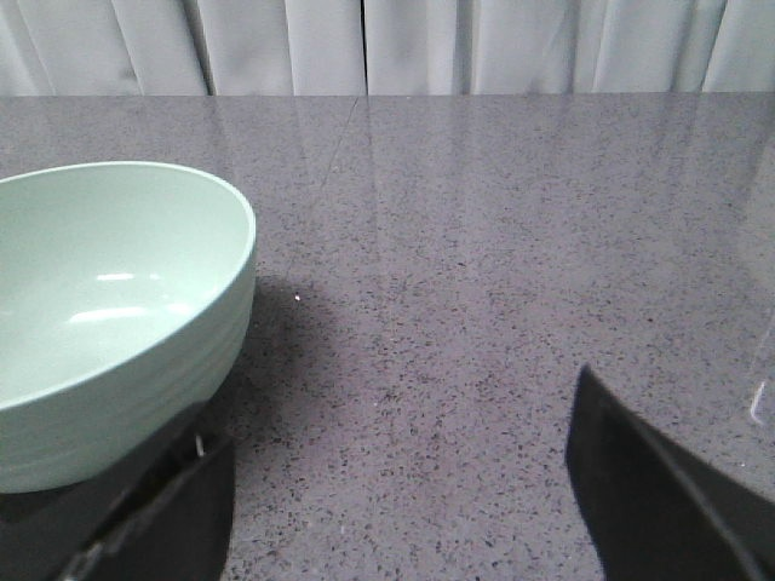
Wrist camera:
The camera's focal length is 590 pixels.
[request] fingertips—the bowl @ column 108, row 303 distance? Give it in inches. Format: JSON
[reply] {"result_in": 12.0}
